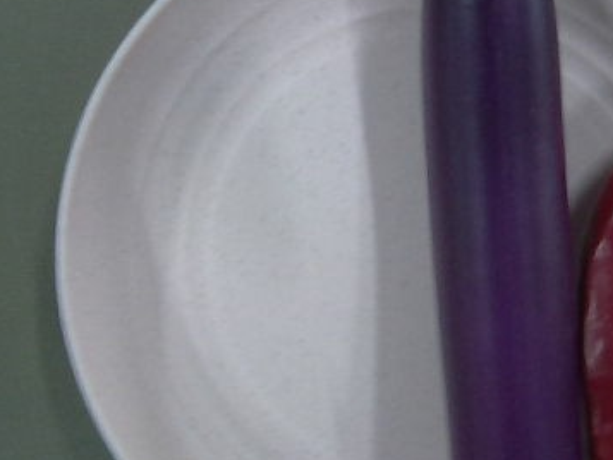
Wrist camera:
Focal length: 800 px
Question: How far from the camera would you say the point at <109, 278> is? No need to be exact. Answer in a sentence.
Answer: Seen from the camera, the point at <109, 278> lies at a depth of 0.25 metres.

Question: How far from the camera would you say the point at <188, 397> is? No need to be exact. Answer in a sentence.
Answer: Seen from the camera, the point at <188, 397> lies at a depth of 0.25 metres.

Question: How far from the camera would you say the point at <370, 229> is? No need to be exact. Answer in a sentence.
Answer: Seen from the camera, the point at <370, 229> lies at a depth of 0.25 metres.

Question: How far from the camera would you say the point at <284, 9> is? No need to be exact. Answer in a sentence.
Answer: Seen from the camera, the point at <284, 9> lies at a depth of 0.25 metres.

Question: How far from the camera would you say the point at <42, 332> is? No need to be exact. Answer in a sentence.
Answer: Seen from the camera, the point at <42, 332> lies at a depth of 0.27 metres.

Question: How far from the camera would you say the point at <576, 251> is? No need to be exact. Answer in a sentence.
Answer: Seen from the camera, the point at <576, 251> lies at a depth of 0.24 metres.

